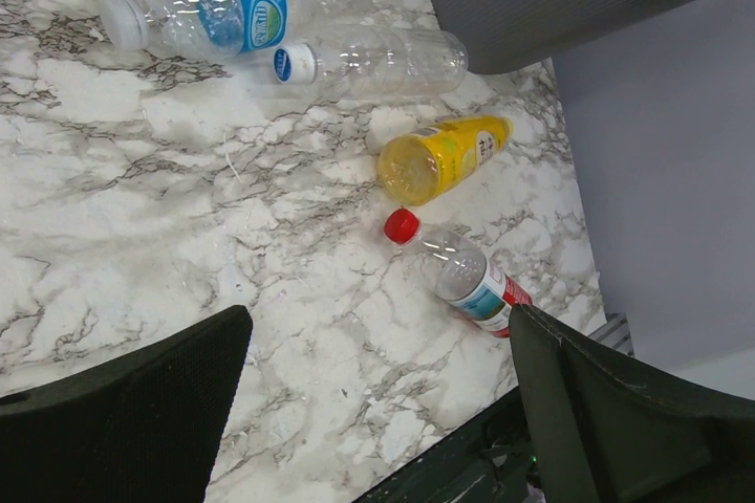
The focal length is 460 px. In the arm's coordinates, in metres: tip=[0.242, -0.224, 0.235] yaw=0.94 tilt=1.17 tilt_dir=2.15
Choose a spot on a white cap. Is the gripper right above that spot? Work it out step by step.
White cap: at (126, 34)
Going straight down, the gripper lands at: (179, 324)
Error right in the picture ≈ -0.056 m
Error up in the picture ≈ 0.178 m
Picture right, in the arm's axes = (cos(yaw), sin(yaw)) = (cos(0.94), sin(0.94)) = (0.590, 0.808)
Picture up, in the arm's axes = (-sin(yaw), cos(yaw)) = (-0.808, 0.590)
Move = error right × picture right + error up × picture up = -0.056 × (0.590, 0.808) + 0.178 × (-0.808, 0.590) = (-0.177, 0.060) m
Target = tip + move = (0.242, -0.224) + (-0.177, 0.060) = (0.065, -0.164) m
Distance to move = √((-0.177)² + 0.060²) = 0.187 m
Lined up (within 0.02 m)? 0.187 ≥ 0.02, so no
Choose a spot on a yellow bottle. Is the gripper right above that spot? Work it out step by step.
Yellow bottle: at (431, 157)
Going straight down, the gripper lands at: (179, 324)
Error right in the picture ≈ 0.183 m
Error up in the picture ≈ 0.150 m
Picture right, in the arm's axes = (cos(yaw), sin(yaw)) = (cos(0.94), sin(0.94)) = (0.590, 0.808)
Picture up, in the arm's axes = (-sin(yaw), cos(yaw)) = (-0.808, 0.590)
Move = error right × picture right + error up × picture up = 0.183 × (0.590, 0.808) + 0.150 × (-0.808, 0.590) = (-0.013, 0.236) m
Target = tip + move = (0.242, -0.224) + (-0.013, 0.236) = (0.229, 0.012) m
Distance to move = √((-0.013)² + 0.236²) = 0.236 m
Lined up (within 0.02 m)? 0.236 ≥ 0.02, so no
